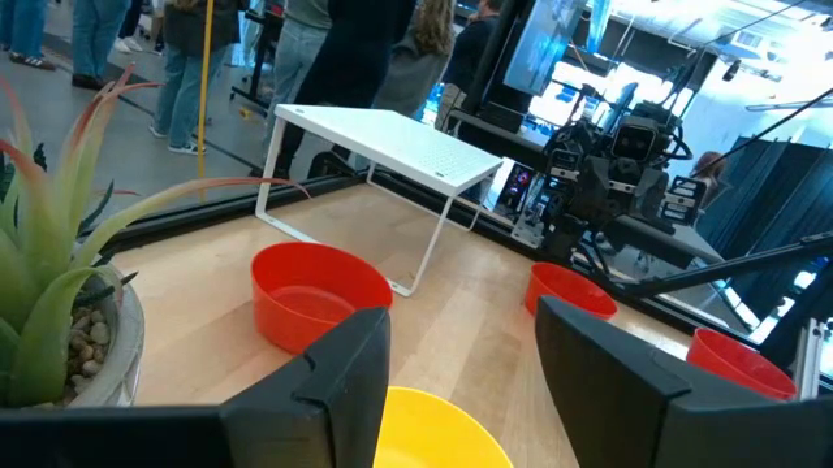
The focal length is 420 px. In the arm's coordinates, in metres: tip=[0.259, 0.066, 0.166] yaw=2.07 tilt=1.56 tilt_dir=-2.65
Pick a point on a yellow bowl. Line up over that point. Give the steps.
Yellow bowl: at (432, 436)
Going straight down, the gripper lands: below the picture
Error right in the picture: about 0.053 m
Error up in the picture: about 0.109 m
Picture right, in the arm's axes = (cos(yaw), sin(yaw)) = (cos(2.07), sin(2.07)) = (-0.479, 0.878)
Picture up, in the arm's axes = (-sin(yaw), cos(yaw)) = (-0.878, -0.479)
Move = error right * picture right + error up * picture up = 0.053 * (-0.479, 0.878) + 0.109 * (-0.878, -0.479) = (-0.121, -0.006) m
New position = tip + move = (0.259, 0.066) + (-0.121, -0.006) = (0.138, 0.060) m
Length of the move = sqrt((-0.121)^2 + (-0.006)^2) = 0.121 m
Lined up before the move (within 0.02 m)? 0.121 >= 0.02, so no
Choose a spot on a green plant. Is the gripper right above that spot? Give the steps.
Green plant: at (47, 268)
Going straight down, the gripper lands: below the picture
Error right in the picture: about -0.142 m
Error up in the picture: about 0.055 m
Picture right, in the arm's axes = (cos(yaw), sin(yaw)) = (cos(2.07), sin(2.07)) = (-0.479, 0.878)
Picture up, in the arm's axes = (-sin(yaw), cos(yaw)) = (-0.878, -0.479)
Move = error right * picture right + error up * picture up = -0.142 * (-0.479, 0.878) + 0.055 * (-0.878, -0.479) = (0.020, -0.151) m
New position = tip + move = (0.259, 0.066) + (0.020, -0.151) = (0.279, -0.085) m
Length of the move = sqrt(0.020^2 + (-0.151)^2) = 0.152 m
Lined up (within 0.02 m)? 0.152 >= 0.02, so no
